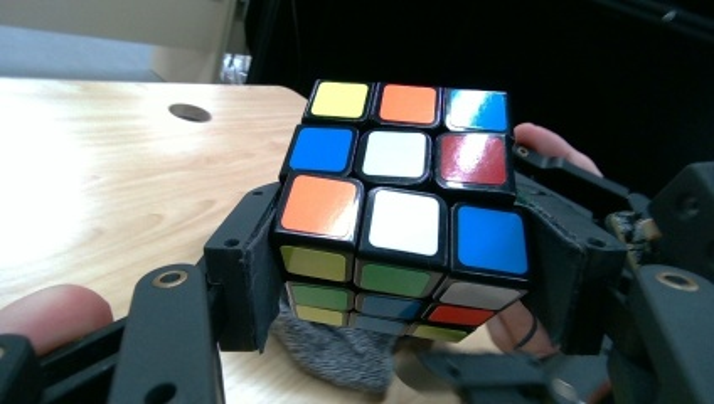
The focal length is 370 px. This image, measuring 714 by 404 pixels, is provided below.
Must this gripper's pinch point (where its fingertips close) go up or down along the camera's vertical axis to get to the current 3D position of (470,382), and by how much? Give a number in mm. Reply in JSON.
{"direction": "down", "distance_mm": 47}

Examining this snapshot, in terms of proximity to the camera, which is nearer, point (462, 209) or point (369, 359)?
point (462, 209)

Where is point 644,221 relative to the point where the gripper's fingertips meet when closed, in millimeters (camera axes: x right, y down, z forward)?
(110, 2, 38)

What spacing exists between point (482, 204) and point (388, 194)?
23 mm

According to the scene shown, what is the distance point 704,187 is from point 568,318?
0.103m

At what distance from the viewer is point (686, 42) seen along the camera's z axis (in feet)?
2.840

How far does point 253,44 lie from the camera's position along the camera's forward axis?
1.486m

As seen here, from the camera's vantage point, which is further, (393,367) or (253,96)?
(253,96)

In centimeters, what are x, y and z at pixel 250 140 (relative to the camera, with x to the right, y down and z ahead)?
(-12.9, -7.4, 44.9)

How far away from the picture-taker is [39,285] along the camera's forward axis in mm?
206

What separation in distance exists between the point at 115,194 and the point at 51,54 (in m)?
1.474

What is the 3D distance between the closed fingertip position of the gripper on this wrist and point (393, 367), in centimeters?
16.6

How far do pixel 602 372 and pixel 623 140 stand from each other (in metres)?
1.100

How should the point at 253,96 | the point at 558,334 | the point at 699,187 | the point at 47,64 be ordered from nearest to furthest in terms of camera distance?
the point at 558,334
the point at 699,187
the point at 253,96
the point at 47,64

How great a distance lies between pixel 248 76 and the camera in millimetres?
1526

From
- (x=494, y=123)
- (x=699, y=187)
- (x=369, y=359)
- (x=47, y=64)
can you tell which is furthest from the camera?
(x=47, y=64)

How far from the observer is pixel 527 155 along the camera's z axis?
16.6 centimetres

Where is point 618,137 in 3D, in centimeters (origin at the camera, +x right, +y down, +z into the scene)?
(71.8, -17.3, 98.4)

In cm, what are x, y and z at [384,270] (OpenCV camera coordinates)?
(0.7, 1.6, 8.3)

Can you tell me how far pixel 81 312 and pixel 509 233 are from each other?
0.091 meters

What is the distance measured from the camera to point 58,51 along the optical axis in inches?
52.14

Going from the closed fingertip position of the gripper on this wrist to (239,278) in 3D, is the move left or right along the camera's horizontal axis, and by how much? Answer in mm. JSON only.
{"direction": "left", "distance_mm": 34}

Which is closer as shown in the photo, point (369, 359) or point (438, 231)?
point (438, 231)

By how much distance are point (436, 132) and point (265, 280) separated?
5.9 centimetres

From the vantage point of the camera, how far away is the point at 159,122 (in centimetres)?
40.5

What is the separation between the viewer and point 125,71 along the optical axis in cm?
154.4

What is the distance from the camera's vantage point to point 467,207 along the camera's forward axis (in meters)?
0.087
